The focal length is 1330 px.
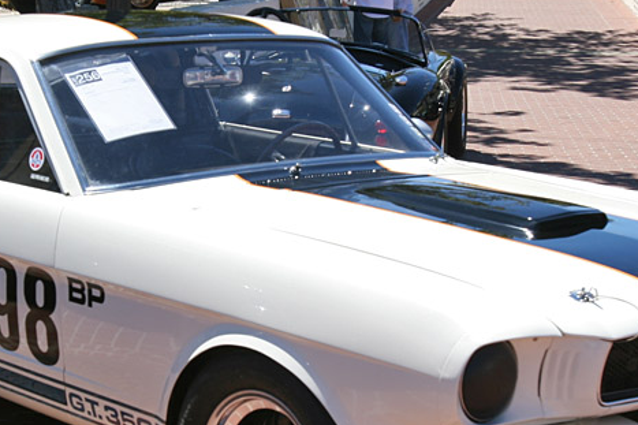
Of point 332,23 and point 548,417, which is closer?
point 548,417

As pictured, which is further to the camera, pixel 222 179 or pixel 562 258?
pixel 222 179

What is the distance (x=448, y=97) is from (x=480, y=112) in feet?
19.3

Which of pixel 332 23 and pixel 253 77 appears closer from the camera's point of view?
pixel 253 77

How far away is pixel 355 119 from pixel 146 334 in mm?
1473

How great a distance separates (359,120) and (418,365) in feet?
6.36

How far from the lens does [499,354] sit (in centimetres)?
327

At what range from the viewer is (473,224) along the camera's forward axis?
154 inches

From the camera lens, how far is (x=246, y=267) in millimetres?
3673

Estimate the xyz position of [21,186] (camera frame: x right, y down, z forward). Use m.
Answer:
(-1.00, -0.09, 4.44)

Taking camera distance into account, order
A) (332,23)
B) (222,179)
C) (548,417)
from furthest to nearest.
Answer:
1. (332,23)
2. (222,179)
3. (548,417)

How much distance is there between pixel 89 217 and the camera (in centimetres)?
412

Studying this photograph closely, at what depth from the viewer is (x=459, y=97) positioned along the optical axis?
9488mm

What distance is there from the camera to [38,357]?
4307 mm

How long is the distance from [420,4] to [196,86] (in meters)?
22.5

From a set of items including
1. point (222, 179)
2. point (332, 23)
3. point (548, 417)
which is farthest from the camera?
point (332, 23)

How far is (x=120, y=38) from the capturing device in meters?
4.77

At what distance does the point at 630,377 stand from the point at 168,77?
202 centimetres

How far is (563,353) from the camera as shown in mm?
3285

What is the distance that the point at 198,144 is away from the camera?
4.56 meters

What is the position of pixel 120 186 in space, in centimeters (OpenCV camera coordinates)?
(-64, -8, 429)

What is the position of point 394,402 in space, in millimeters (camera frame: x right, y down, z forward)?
(186, 471, 3302)

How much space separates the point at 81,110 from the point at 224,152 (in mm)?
510
